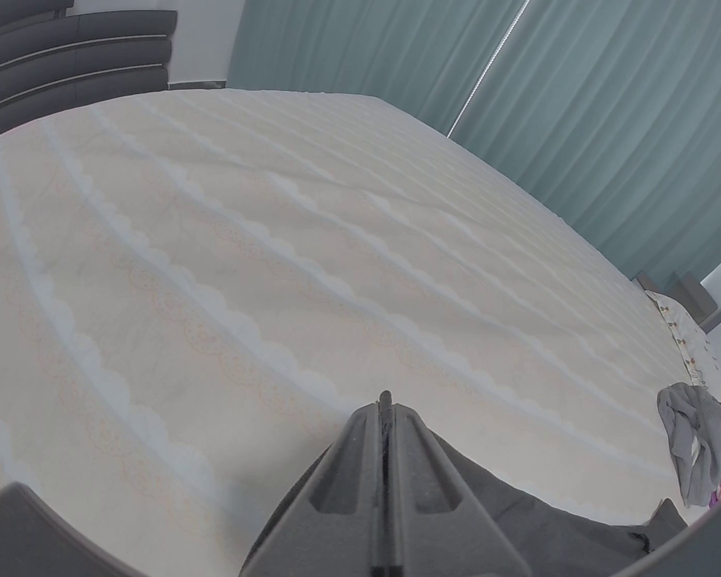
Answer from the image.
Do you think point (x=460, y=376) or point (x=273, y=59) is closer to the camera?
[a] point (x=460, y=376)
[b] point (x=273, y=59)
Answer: [a] point (x=460, y=376)
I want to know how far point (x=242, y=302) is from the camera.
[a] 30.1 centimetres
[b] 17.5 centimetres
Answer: [b] 17.5 centimetres
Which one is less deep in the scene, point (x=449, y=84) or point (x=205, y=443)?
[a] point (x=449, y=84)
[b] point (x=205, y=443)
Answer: [b] point (x=205, y=443)
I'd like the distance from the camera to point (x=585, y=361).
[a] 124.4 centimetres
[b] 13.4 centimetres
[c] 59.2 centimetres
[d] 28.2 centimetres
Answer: [d] 28.2 centimetres
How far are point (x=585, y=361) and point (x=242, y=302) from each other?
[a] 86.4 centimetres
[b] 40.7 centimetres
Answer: [b] 40.7 centimetres
